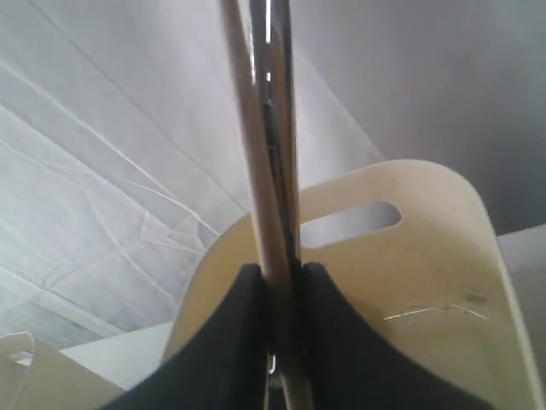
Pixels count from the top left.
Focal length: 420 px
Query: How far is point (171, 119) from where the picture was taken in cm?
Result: Approx. 40.2 centimetres
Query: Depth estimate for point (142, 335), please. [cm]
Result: Approx. 51.9 centimetres
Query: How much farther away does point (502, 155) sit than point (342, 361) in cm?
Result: Approx. 31.2 centimetres
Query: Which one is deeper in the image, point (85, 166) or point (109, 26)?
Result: Point (85, 166)
